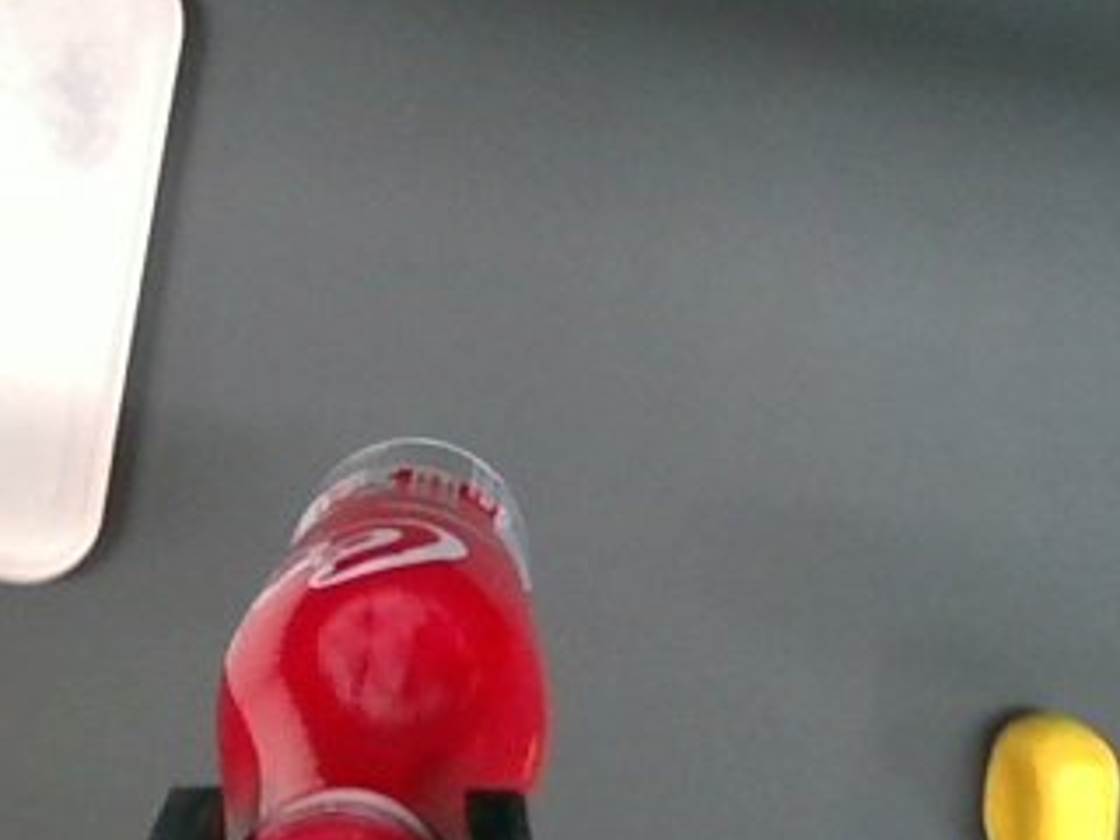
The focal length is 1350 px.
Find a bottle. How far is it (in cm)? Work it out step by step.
Pixel: (379, 673)
Endpoints: (222, 777), (530, 788)
Apparent size = √((530 - 222)² + (788 - 777)²) = 308 px
Real size ≈ 4.2 cm
Distance from the camera = focal length · real size / apparent size = 1350 · 4.2 / 308 = 18.4 cm
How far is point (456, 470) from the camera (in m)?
0.256
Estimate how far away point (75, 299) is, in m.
0.556
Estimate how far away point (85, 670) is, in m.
0.589
